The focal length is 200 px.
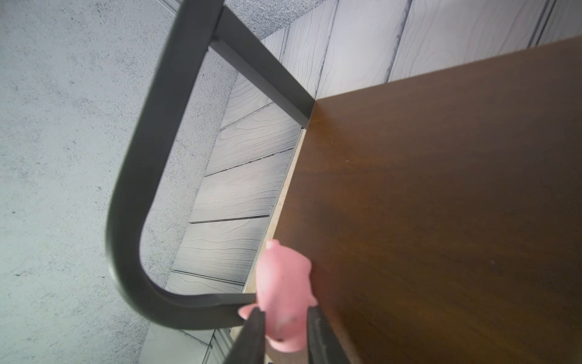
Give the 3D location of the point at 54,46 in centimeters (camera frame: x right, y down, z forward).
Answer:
(-39.9, -23.1, 35.0)

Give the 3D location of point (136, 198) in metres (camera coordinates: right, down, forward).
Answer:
(-0.064, 0.003, 0.087)

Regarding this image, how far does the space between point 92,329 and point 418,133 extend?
2.272ft

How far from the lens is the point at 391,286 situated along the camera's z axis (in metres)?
0.087

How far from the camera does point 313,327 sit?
77 mm

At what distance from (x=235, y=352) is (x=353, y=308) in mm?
56

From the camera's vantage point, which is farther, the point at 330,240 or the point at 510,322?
the point at 330,240

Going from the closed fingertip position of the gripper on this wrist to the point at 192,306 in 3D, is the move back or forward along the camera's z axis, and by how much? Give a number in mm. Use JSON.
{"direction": "forward", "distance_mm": 22}

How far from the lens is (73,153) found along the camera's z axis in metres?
0.383

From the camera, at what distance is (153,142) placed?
3.43 inches

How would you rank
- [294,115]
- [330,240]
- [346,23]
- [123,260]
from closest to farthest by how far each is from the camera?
1. [123,260]
2. [330,240]
3. [294,115]
4. [346,23]

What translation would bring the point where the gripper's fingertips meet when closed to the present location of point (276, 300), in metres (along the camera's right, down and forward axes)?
(-0.010, -0.003, 0.002)

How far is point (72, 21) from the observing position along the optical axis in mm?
358

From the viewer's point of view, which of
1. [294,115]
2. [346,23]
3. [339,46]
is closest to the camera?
[294,115]

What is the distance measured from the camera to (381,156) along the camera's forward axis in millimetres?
107

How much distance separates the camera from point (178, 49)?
3.45 inches

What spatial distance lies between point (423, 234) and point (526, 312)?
0.033 m

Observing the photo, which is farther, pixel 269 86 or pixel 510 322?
pixel 269 86

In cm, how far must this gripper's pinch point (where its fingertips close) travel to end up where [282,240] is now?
4.7

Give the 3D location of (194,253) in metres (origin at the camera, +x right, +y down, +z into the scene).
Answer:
(-0.256, 0.161, 0.562)

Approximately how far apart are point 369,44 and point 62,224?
0.649 m

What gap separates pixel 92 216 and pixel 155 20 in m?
0.401

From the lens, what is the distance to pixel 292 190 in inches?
5.64

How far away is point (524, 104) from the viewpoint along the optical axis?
7.5 centimetres

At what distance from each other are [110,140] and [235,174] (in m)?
0.276

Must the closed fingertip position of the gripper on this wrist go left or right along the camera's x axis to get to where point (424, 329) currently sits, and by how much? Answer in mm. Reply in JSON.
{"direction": "right", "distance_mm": 47}

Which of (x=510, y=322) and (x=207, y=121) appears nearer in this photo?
(x=510, y=322)
